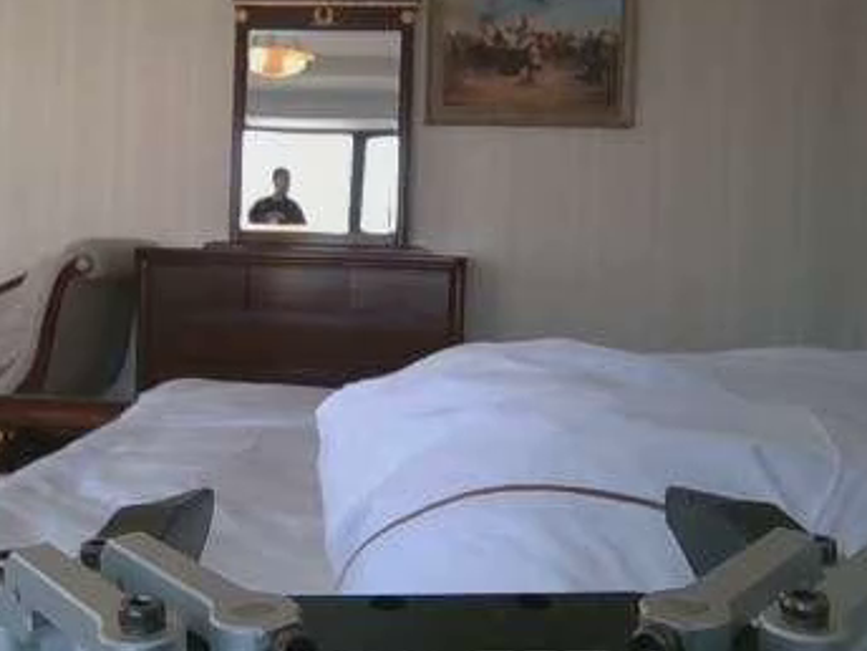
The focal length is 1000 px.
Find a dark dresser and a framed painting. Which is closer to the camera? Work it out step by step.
Dark dresser: at (296, 316), depth ≈ 347.2 cm
Framed painting: at (530, 46), depth ≈ 383.7 cm
Depths: 347.2 < 383.7
Closer: dark dresser
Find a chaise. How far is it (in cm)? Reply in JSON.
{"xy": [44, 331], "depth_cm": 330.0}
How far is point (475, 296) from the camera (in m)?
3.895
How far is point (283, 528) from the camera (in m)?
1.055
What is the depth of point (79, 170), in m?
4.020
